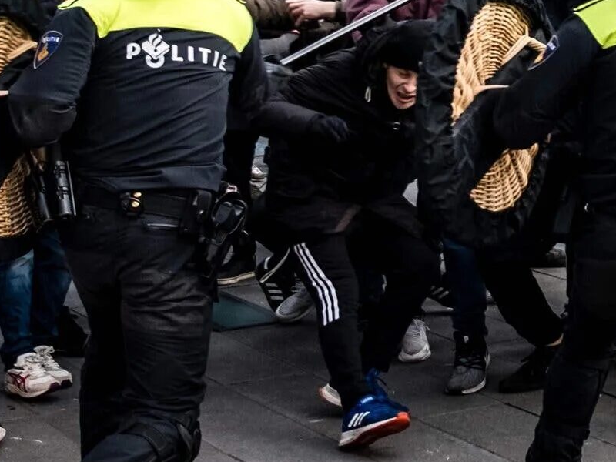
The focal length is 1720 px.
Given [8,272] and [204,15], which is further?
[8,272]

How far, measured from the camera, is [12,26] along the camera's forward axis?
5.09 metres

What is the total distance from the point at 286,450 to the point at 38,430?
96 centimetres

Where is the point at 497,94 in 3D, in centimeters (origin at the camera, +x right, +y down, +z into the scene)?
(57, -41, 520)

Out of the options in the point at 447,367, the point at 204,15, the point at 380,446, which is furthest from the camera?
the point at 447,367

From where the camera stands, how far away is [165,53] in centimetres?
481

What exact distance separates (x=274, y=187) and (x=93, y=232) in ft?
5.52

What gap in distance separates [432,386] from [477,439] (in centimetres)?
81

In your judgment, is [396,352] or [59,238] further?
[396,352]

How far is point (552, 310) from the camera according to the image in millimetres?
7274

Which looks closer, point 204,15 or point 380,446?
point 204,15

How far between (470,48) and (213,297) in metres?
1.17

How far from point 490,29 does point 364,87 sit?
0.95 m

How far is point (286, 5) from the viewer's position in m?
7.44

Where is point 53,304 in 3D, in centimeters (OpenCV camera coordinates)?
(-105, 30, 713)

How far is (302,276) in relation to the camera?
21.4 feet

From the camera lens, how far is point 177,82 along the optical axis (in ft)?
15.9

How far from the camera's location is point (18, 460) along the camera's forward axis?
6085mm

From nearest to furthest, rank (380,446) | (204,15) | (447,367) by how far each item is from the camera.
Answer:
(204,15) → (380,446) → (447,367)

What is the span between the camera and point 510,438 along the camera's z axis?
6.29 meters

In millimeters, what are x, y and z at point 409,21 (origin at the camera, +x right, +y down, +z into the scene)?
(375, -774, 6353)

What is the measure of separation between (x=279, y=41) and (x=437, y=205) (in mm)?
3266

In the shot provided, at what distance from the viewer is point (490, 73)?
5429 mm
